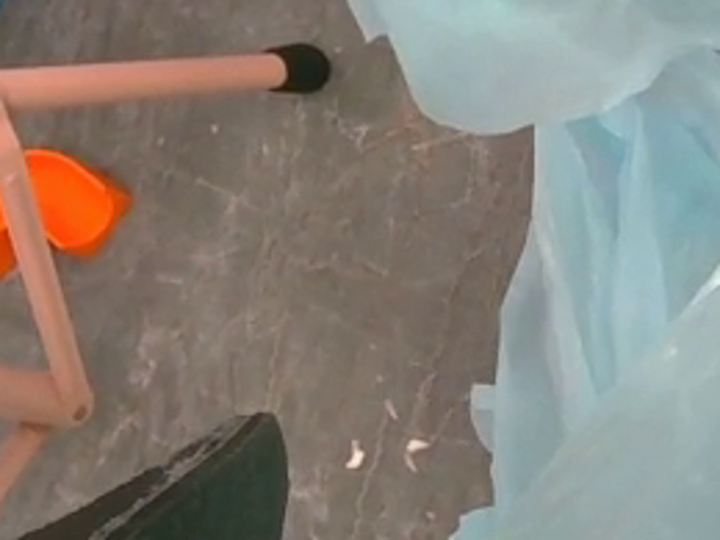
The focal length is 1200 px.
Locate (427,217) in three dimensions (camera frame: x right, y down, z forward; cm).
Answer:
(2.8, -2.0, 47.0)

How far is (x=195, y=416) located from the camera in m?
0.50

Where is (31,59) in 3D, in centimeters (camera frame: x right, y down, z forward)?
(-14.1, -9.4, 58.0)

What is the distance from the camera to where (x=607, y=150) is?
0.15m

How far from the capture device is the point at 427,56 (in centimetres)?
11.6

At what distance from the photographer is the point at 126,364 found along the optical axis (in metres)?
0.52

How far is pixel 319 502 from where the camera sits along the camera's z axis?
466mm

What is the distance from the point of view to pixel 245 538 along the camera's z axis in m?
0.14

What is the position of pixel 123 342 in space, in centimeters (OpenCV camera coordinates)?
(-9.3, 3.0, 52.4)

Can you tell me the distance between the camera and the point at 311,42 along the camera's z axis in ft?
1.68

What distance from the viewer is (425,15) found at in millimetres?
114

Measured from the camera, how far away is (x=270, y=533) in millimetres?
146
